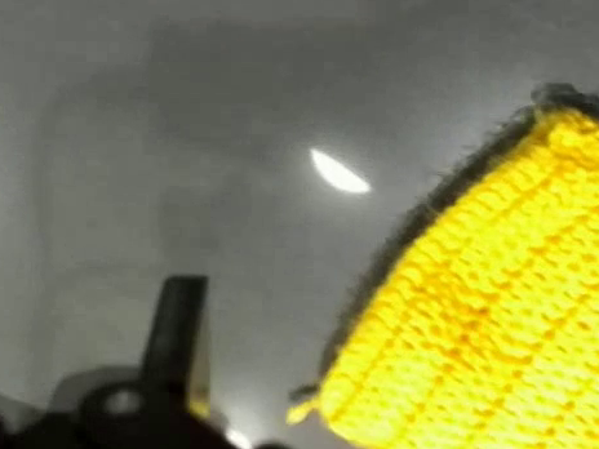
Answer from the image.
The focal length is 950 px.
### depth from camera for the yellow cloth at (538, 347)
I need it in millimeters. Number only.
373

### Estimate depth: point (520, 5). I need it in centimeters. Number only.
35.1

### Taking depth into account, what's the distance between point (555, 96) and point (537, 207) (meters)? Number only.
0.044

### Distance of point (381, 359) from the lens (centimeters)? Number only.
37.9

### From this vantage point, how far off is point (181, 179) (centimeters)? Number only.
40.1

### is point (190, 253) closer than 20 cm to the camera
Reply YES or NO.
NO.

